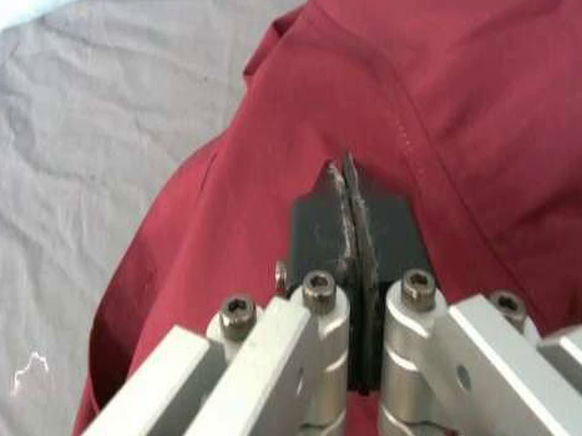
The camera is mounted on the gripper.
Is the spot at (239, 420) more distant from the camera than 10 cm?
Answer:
no
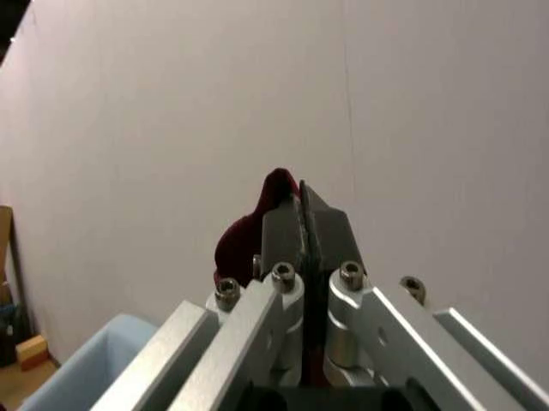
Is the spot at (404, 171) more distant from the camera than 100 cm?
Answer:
no
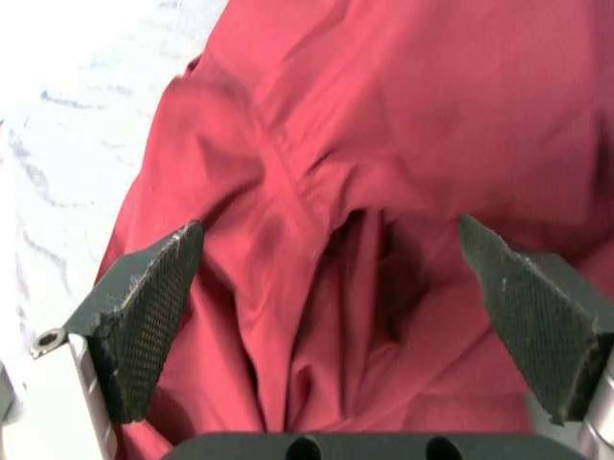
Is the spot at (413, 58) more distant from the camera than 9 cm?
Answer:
yes
